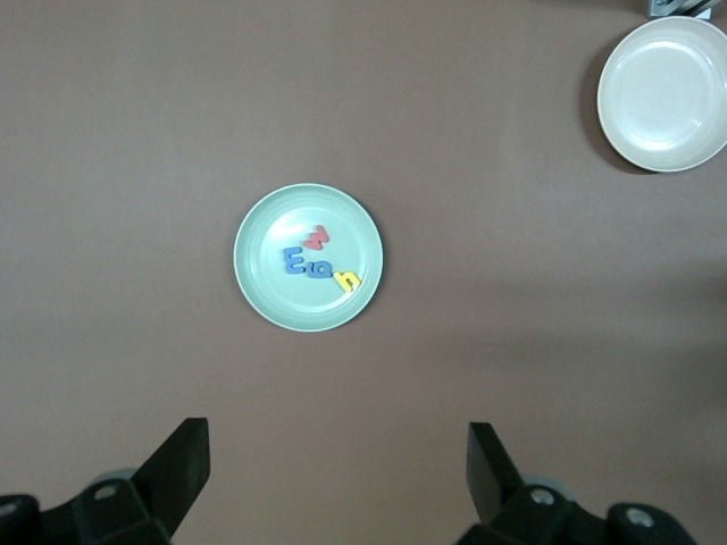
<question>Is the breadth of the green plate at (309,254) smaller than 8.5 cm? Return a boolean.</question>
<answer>false</answer>
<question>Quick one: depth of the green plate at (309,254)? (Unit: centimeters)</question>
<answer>61.0</answer>
